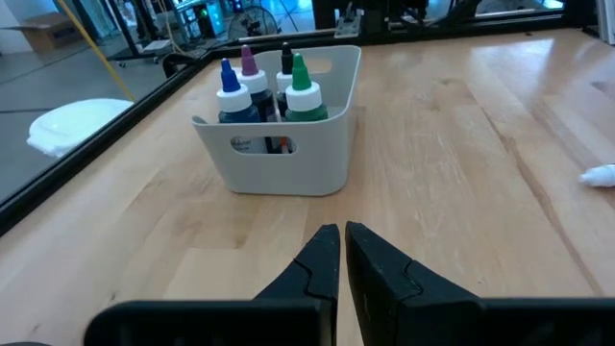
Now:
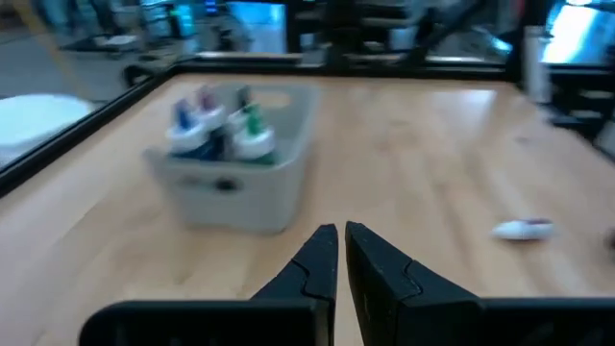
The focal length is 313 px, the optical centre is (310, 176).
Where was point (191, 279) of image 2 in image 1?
[248, 243]
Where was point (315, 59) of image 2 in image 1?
[351, 29]
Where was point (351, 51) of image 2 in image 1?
[387, 16]
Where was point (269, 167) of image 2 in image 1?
[319, 120]
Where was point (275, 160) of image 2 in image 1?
[323, 115]
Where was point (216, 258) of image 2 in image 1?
[271, 222]
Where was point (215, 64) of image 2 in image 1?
[250, 47]
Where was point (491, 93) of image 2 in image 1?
[552, 42]
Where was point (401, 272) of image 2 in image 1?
on the gripper
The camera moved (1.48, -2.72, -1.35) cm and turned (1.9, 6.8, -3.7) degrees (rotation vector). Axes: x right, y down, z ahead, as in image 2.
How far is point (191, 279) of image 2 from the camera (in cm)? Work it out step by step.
Same point in image 1: (248, 243)
Lens distortion: small
With the camera's turn undone = (248, 243) rotated by (-1.9, -6.8, 3.7) degrees = (203, 251)
Parallax in y = 251 − 279 = -28 px
Pixels from centre = 251 − 176 = 75 px
Depth = (focal length × move down − pixels from centre × move ahead) ÷ parallax = (313 × (-2.72) − 75 × (-1.35)) ÷ (-28) = (-851.36 − (-101.25)) ÷ (-28) = -750.11 ÷ (-28) = 26.8 cm
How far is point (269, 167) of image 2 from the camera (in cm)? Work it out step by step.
Same point in image 1: (319, 120)
Lens distortion: small
With the camera's turn undone = (319, 120) rotated by (-1.9, -6.8, 3.7) degrees = (285, 130)
Parallax in y = 130 − 167 = -37 px
Pixels from centre = 130 − 176 = -46 px
Depth = (focal length × move down − pixels from centre × move ahead) ÷ parallax = (313 × (-2.72) − (-46) × (-1.35)) ÷ (-37) = (-851.36 − 62.1) ÷ (-37) = -913.46 ÷ (-37) = 24.7 cm
